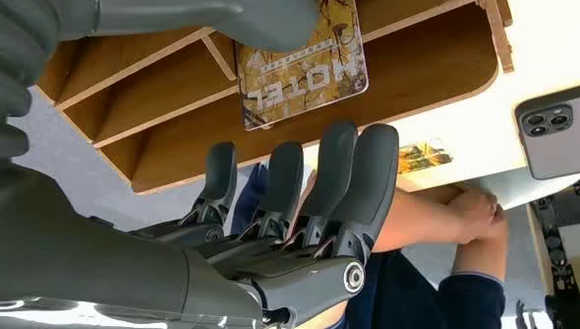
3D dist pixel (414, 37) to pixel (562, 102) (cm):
23.4
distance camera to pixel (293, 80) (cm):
15.0
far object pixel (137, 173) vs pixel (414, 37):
pixel (137, 173)
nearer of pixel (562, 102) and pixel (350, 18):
pixel (350, 18)
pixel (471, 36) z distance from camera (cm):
14.8
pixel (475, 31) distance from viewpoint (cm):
14.8
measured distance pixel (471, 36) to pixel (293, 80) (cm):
6.5
